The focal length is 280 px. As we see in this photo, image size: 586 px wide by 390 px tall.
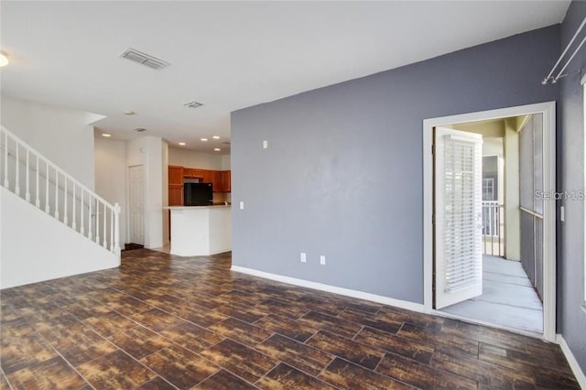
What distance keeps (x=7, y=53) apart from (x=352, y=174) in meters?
3.87

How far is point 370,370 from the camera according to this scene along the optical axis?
2.02 metres

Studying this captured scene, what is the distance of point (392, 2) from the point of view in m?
2.11

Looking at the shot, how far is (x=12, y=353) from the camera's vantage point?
89.0 inches

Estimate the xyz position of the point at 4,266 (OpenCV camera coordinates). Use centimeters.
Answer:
(-402, 100, 391)

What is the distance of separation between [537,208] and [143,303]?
16.5 ft

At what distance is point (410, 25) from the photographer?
239 centimetres

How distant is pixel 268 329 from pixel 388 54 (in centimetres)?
297

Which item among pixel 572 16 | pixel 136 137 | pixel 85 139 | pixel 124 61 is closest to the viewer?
pixel 572 16

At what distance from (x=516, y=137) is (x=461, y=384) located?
500cm

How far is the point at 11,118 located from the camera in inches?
175

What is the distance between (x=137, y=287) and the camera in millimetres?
3936

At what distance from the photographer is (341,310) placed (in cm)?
307

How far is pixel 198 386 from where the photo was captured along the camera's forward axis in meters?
1.85

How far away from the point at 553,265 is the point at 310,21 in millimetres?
2883

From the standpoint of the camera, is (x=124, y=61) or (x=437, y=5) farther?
(x=124, y=61)

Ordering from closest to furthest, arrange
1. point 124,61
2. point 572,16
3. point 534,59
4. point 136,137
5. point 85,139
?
point 572,16
point 534,59
point 124,61
point 85,139
point 136,137

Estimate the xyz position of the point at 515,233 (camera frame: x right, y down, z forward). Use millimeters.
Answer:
(4107, 720, 5203)

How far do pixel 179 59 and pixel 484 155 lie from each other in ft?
23.4

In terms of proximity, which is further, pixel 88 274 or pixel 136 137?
pixel 136 137

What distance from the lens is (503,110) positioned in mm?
2594

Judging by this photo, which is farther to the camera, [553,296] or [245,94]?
[245,94]

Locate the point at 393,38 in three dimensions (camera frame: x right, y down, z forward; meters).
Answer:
(0.93, -1.44, 2.60)
